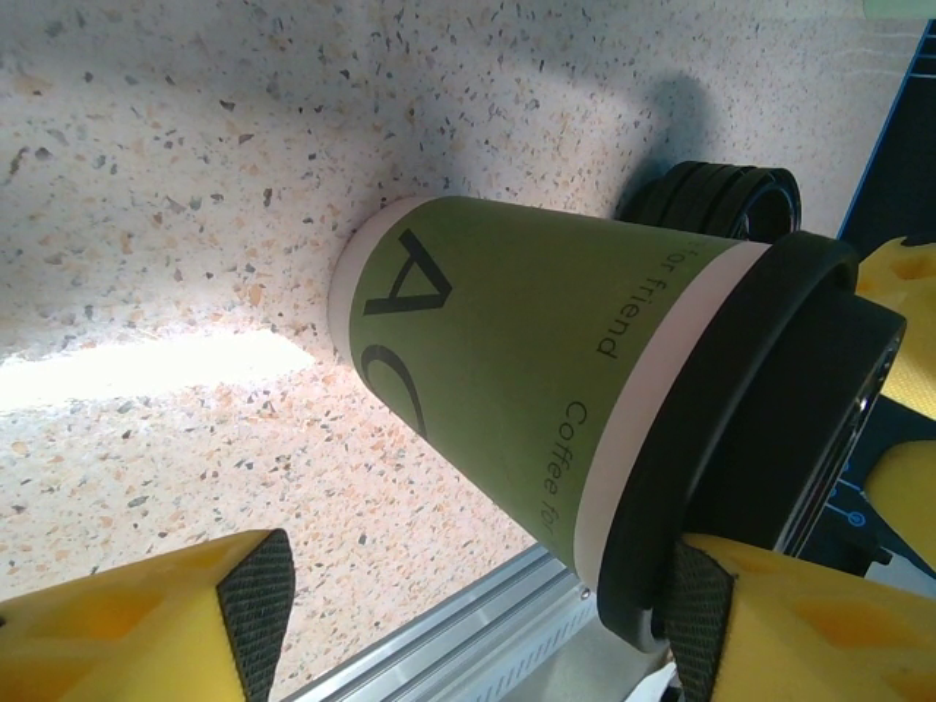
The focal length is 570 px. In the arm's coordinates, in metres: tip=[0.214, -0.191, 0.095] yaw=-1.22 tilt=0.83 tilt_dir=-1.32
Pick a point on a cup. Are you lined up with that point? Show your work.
Cup: at (512, 351)
Going straight down, the gripper lands at: (226, 363)
Offset right in the picture ≈ 0.026 m
Offset up in the picture ≈ 0.022 m
Picture right, in the arm's axes = (cos(yaw), sin(yaw)) = (cos(-1.22), sin(-1.22)) = (0.344, -0.939)
Picture up, in the arm's axes = (-sin(yaw), cos(yaw)) = (0.939, 0.344)
Move = offset right · picture right + offset up · picture up = 0.026 · (0.344, -0.939) + 0.022 · (0.939, 0.344) = (0.030, -0.017) m
Goal = tip + move = (0.214, -0.191) + (0.030, -0.017) = (0.244, -0.208) m
Length of the move = √(0.030² + (-0.017)²) = 0.034 m
Lined up (within 0.02 m)? 0.034 ≥ 0.02, so no
